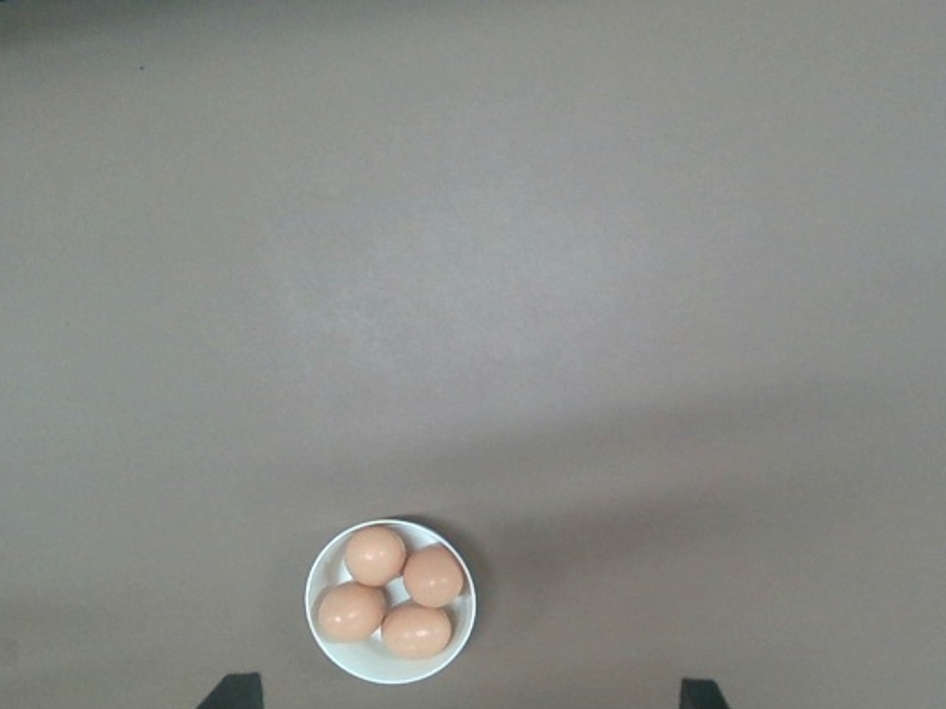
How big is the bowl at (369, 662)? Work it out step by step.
Real size ≈ 11.9 cm
Opposite edges: (305, 602), (474, 602)
Size in the image = 474 − 305 = 169 px
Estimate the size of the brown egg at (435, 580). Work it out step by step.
Real size ≈ 4.2 cm
Opposite edges: (420, 550), (447, 604)
Size in the image = √((447 − 420)² + (604 − 550)²) = 60 px
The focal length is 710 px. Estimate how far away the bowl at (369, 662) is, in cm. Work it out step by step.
Depth = focal length × real size ÷ size in the image = 710 × 11.9 ÷ 169 = 50.0 cm
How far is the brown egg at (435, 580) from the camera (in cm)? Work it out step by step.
Depth = focal length × real size ÷ size in the image = 710 × 4.2 ÷ 60 = 49.7 cm
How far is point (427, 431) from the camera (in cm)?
52.2
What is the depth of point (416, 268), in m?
0.51
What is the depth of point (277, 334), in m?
0.51
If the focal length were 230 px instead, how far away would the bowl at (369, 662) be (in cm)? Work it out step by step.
Depth = focal length × real size ÷ size in the image = 230 × 11.9 ÷ 169 = 16.2 cm
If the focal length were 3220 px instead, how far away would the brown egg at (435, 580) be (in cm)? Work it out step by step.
Depth = focal length × real size ÷ size in the image = 3220 × 4.2 ÷ 60 = 225.4 cm
